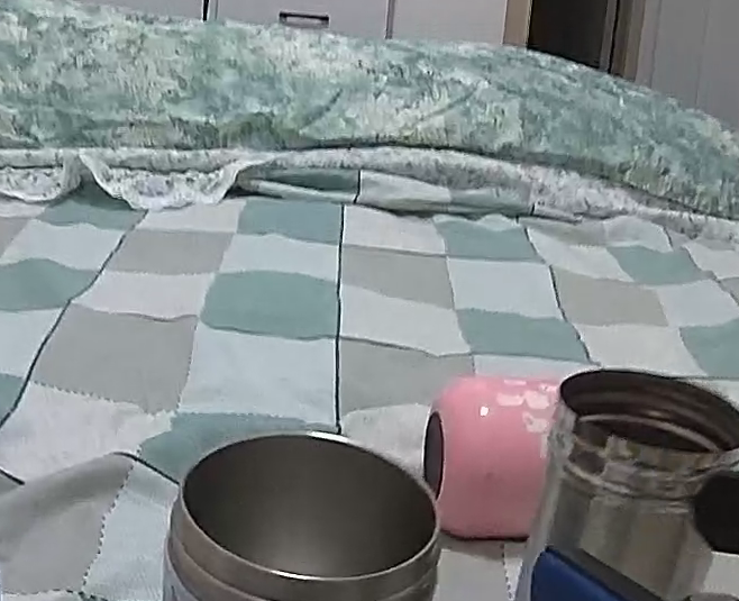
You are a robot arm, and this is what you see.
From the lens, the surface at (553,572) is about 13 centimetres away.
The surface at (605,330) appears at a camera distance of 68 centimetres.
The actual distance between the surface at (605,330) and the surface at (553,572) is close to 57 centimetres.
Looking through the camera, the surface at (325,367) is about 54 centimetres away.
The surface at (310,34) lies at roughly 104 centimetres from the camera.
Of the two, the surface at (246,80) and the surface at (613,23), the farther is the surface at (613,23).
